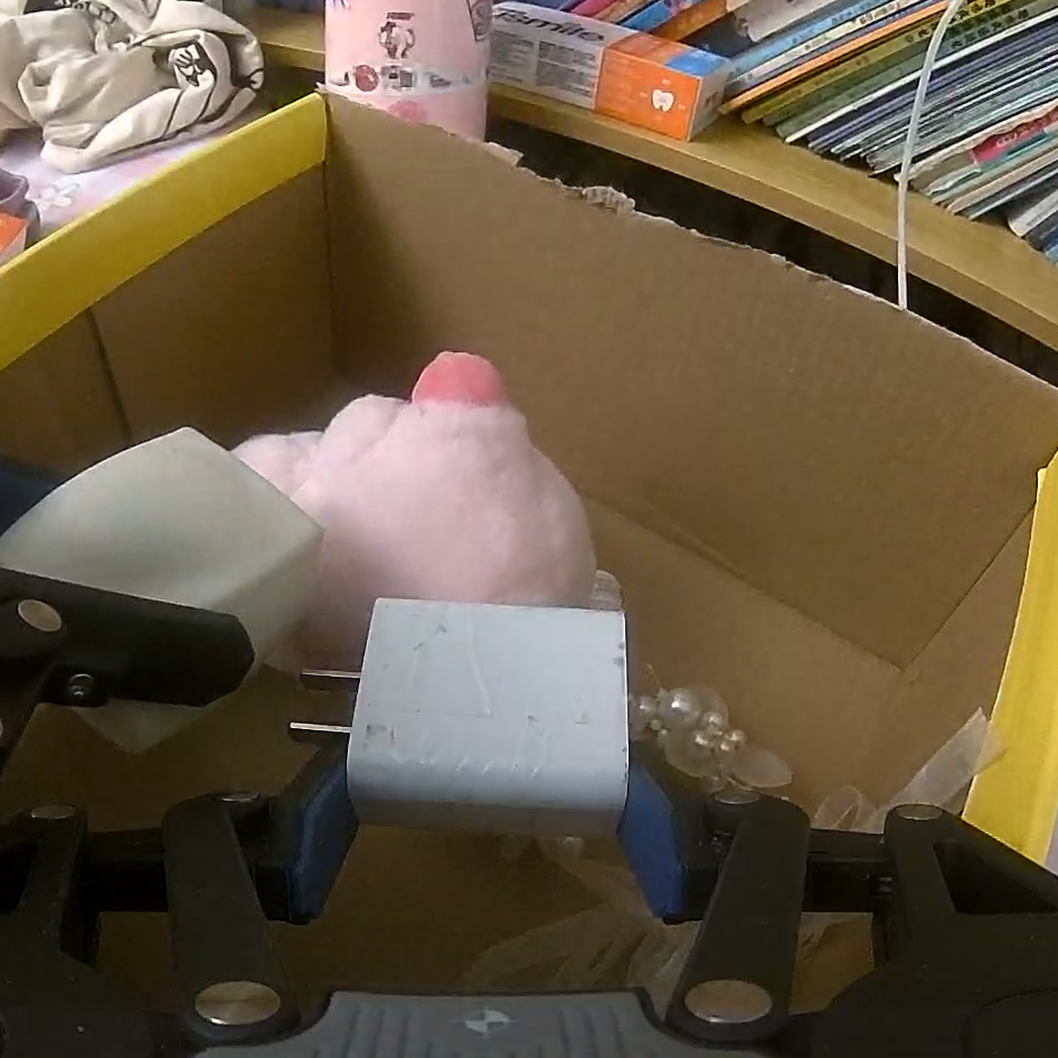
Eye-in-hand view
**Question:** In this photo, with respect to the beige garment seen at [85, 19], does the pink plush toy appear left or right?
**Answer:** right

**Question:** With the beige garment seen at [85, 19] as the fixed target, is the pink plush toy moved down or up in the image?
**Answer:** up

**Question:** Against the cardboard box seen at [734, 444], is the beige garment seen at [85, 19] positioned right or left in this shot?
**Answer:** left

**Question:** Compared to the white plug adapter, does the rounded white block seen at [163, 522] lie to the left or the right in this wrist-camera image?
**Answer:** left

